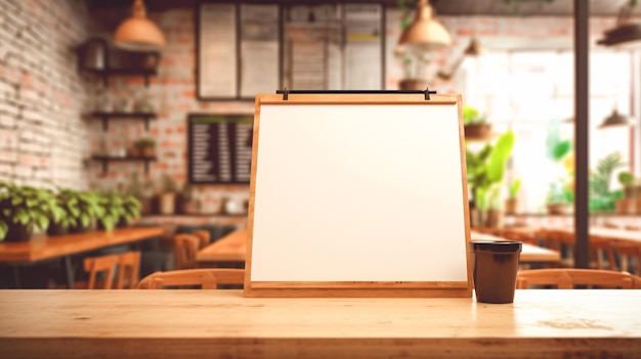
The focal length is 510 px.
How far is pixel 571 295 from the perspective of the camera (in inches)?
42.1

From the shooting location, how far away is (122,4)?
6.39 m

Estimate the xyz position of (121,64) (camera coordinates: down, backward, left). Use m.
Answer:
(-1.43, -6.36, 2.48)

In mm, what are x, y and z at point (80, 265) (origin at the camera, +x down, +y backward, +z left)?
(638, -3789, 1782)

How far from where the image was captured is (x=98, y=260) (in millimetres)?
2510

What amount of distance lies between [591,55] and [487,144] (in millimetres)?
2779

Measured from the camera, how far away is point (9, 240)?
3162 mm

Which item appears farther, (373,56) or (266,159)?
(373,56)

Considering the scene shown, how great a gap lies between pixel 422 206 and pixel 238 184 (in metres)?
5.49

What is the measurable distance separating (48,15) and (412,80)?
3.82 meters

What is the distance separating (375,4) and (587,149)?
4.64 meters

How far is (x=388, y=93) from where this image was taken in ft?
3.83

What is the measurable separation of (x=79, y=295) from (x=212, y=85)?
5.63m

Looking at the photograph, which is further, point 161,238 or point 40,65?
point 161,238

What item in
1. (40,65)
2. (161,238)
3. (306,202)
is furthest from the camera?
(161,238)

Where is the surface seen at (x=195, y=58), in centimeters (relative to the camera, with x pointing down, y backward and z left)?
(-153, -647, 159)

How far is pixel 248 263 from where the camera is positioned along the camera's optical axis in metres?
1.05

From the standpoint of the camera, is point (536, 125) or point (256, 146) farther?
point (536, 125)

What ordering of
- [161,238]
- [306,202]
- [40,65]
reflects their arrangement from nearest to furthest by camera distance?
[306,202] < [40,65] < [161,238]

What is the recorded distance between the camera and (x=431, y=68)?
21.8 ft

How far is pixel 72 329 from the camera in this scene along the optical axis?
2.56ft

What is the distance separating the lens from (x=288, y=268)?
1050 millimetres

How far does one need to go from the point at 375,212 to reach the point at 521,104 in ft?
21.6
